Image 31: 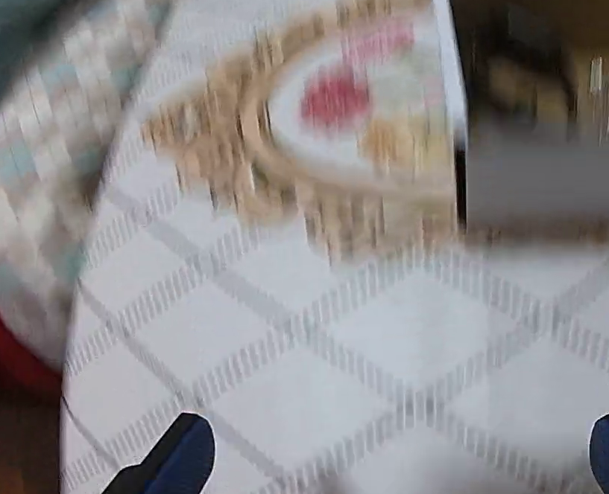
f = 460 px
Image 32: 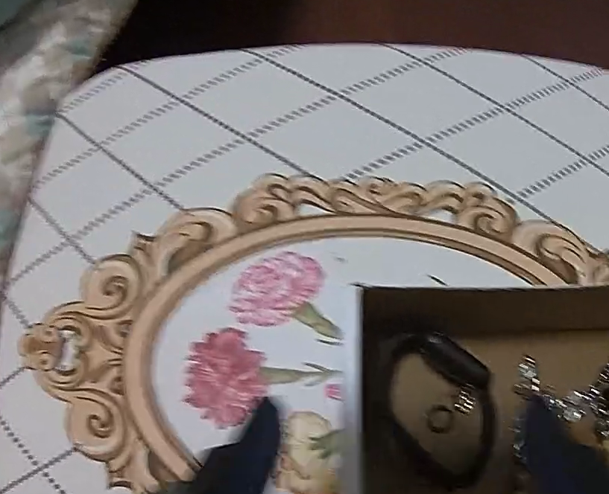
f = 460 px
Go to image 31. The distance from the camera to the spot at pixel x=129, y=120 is 31 centimeters.
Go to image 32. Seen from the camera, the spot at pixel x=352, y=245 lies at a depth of 24 centimeters.
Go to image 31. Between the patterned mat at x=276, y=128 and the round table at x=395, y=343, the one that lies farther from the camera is the patterned mat.
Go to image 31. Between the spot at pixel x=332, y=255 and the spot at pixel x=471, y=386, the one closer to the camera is the spot at pixel x=471, y=386.
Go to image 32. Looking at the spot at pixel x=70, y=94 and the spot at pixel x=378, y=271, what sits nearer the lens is the spot at pixel x=378, y=271.
